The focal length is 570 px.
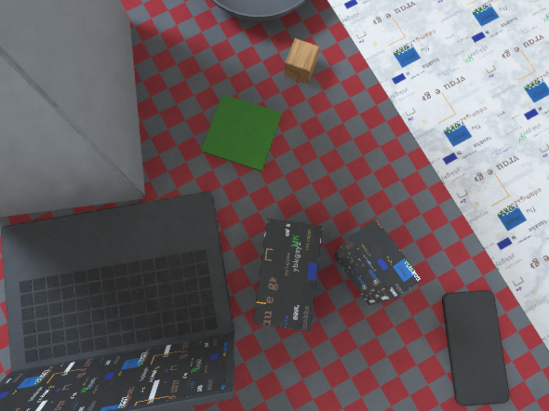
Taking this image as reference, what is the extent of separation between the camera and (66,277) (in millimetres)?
800

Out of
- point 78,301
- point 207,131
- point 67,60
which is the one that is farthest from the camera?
point 207,131

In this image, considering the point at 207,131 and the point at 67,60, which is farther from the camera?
the point at 207,131

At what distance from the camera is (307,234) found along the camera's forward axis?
0.751 metres

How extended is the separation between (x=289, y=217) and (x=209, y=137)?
169 mm

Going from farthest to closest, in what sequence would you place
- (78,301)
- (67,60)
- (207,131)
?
(207,131)
(78,301)
(67,60)

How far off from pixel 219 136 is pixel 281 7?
227 mm

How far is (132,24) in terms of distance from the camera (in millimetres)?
895

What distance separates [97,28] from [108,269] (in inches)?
12.83

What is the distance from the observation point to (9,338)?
0.784 metres

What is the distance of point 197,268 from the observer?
80.4cm

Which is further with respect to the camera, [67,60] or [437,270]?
[437,270]

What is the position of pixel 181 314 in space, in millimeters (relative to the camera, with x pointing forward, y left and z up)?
(790, 128, -151)

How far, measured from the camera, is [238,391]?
0.782m

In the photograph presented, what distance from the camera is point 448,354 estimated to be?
79.2 cm

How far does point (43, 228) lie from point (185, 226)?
20.3 centimetres

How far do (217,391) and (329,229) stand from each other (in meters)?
0.307

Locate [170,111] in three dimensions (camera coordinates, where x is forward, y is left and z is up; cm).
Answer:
(86.6, 15.7, 14.3)

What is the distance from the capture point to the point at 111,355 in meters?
0.770

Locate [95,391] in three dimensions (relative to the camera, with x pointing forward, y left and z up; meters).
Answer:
(0.659, 0.206, -0.214)

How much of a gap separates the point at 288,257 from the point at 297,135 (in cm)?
20.7

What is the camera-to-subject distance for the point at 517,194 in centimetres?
179.4
